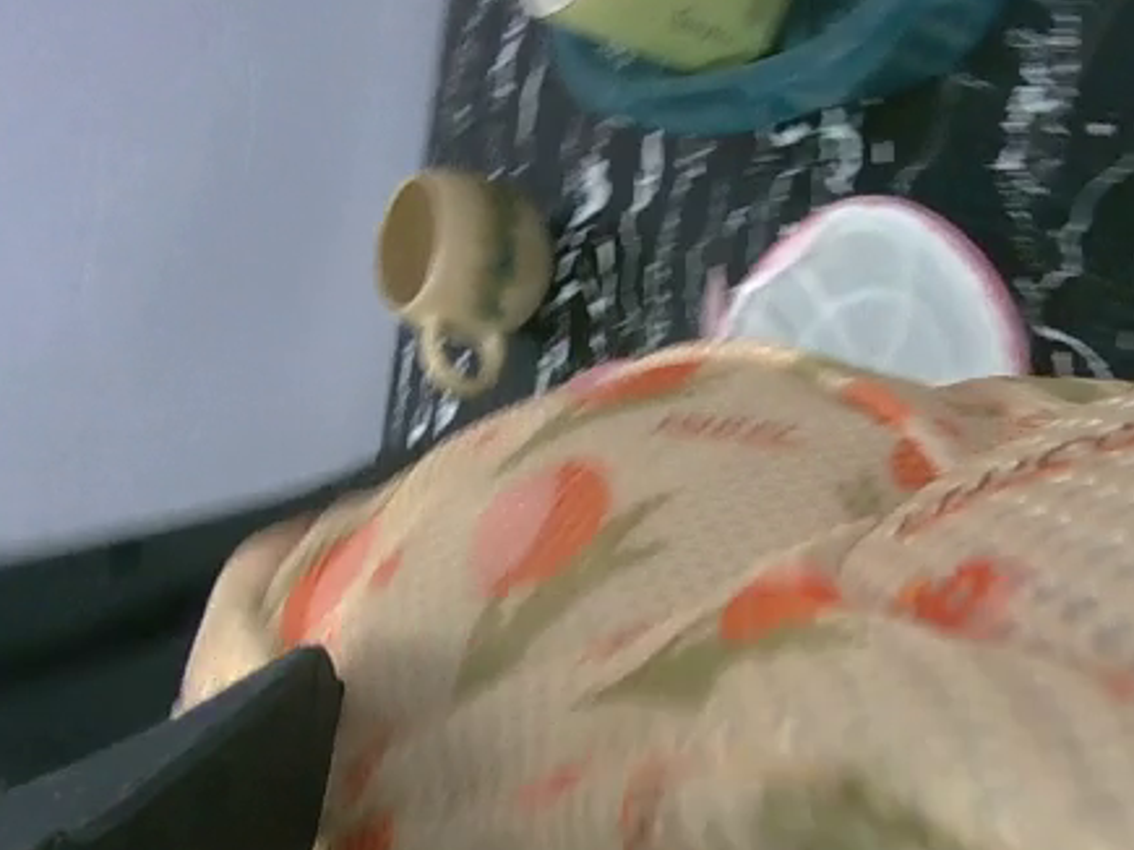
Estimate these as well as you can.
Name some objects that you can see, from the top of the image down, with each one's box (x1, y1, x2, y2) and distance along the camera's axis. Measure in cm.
- yellow mug: [375, 169, 553, 396]; 58.6 cm
- white plastic container: [714, 196, 1030, 383]; 43.9 cm

